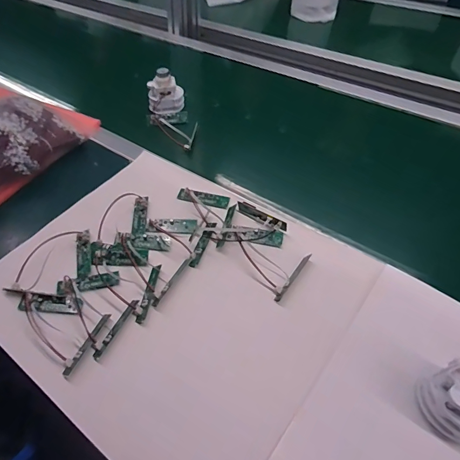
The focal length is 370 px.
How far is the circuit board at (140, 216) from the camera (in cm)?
56.6
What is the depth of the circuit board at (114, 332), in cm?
45.4
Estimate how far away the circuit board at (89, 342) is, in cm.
44.2
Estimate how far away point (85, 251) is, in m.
0.523
